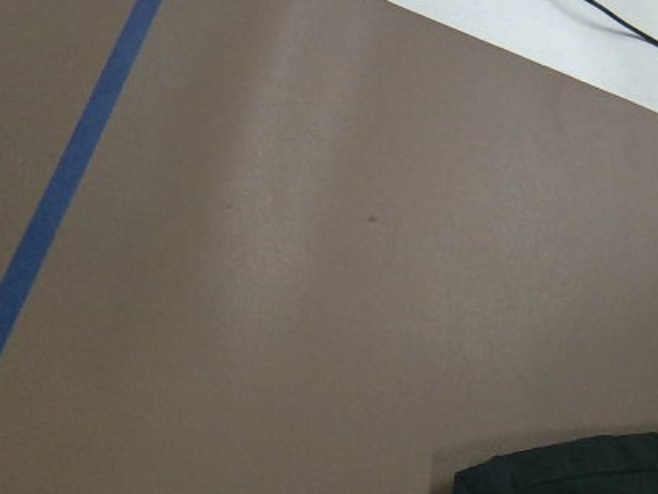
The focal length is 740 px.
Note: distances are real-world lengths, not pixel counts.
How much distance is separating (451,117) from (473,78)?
28 millimetres

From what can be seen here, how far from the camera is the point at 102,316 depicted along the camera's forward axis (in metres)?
0.272

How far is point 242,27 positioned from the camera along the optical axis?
0.330 meters

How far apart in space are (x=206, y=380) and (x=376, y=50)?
17.2 centimetres

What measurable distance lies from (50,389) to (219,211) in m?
0.089

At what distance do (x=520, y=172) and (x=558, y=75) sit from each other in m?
0.066

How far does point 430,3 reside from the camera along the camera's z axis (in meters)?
0.504

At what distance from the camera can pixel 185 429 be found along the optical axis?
0.876ft

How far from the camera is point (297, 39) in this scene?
1.103 ft

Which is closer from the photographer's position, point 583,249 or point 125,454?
point 125,454

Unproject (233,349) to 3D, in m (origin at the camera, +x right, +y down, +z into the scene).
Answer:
(-0.035, 0.038, 0.281)

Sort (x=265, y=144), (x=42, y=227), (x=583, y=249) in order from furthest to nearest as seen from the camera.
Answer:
(x=583, y=249) > (x=265, y=144) > (x=42, y=227)

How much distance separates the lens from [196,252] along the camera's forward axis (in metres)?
0.289

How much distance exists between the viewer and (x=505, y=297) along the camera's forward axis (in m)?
0.321

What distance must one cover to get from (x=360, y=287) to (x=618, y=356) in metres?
0.122

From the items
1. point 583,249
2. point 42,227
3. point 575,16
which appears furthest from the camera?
point 575,16

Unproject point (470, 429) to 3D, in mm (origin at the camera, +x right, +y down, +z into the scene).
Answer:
(56, 72, 296)

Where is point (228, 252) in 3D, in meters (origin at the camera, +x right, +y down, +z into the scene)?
(-0.039, 0.002, 0.293)

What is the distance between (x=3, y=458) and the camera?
0.817 ft

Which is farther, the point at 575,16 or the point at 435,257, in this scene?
the point at 575,16

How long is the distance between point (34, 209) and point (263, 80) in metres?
0.109

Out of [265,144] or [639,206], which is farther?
[639,206]

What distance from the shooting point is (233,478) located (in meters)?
0.266
